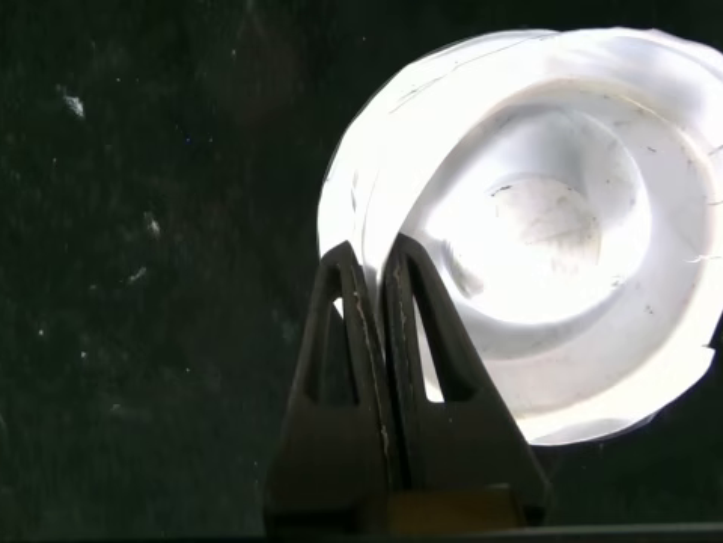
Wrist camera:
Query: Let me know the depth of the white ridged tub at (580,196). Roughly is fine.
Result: 5in
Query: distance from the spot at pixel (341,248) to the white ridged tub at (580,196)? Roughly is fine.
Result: 3in
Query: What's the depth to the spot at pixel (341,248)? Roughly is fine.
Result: 5in
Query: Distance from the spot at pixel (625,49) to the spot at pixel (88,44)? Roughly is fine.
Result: 5in
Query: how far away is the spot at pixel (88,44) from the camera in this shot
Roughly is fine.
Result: 5in
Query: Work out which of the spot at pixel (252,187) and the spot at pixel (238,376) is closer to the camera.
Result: the spot at pixel (252,187)
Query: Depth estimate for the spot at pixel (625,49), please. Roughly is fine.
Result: 4in
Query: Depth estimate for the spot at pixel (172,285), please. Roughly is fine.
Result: 6in
